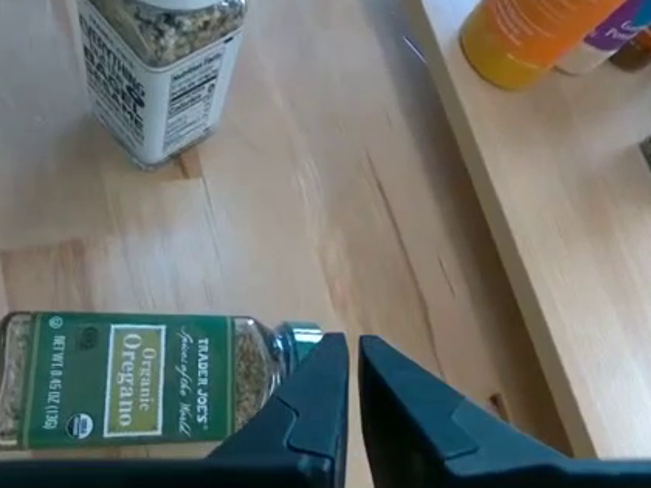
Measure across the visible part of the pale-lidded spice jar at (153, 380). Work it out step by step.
Physical size ~ 4.1 cm
Edges: (153, 315), (153, 443)
Size in the image = 443 - 315 = 128 px
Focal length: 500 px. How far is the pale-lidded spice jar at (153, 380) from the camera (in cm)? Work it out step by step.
Depth = focal length * physical size / size in the image = 500 * 4.1 / 128 = 16.0 cm
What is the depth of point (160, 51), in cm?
14.9
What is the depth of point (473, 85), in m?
0.242
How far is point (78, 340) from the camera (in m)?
0.157
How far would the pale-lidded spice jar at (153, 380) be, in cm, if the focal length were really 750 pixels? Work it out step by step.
Depth = focal length * physical size / size in the image = 750 * 4.1 / 128 = 24.0 cm
